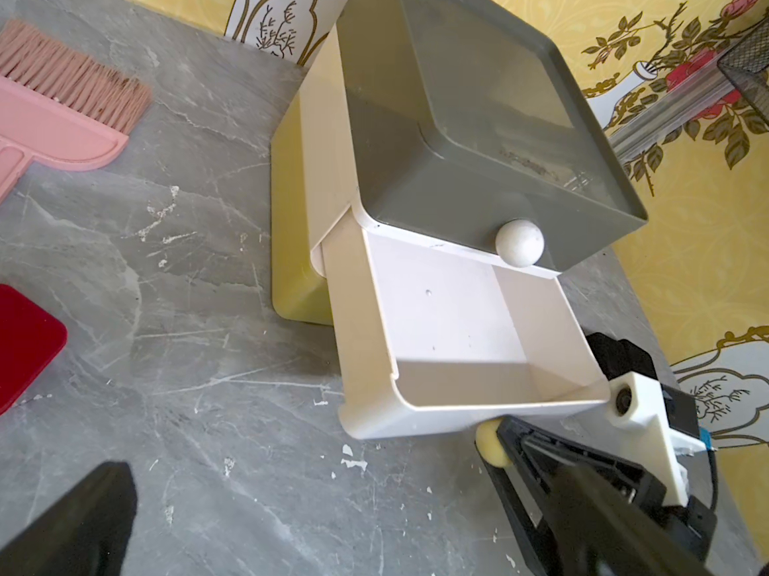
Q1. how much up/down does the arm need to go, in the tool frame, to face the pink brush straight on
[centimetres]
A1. 2.1 up

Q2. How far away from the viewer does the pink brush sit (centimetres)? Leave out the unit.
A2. 35.6

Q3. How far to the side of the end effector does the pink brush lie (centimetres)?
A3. 23.5 left

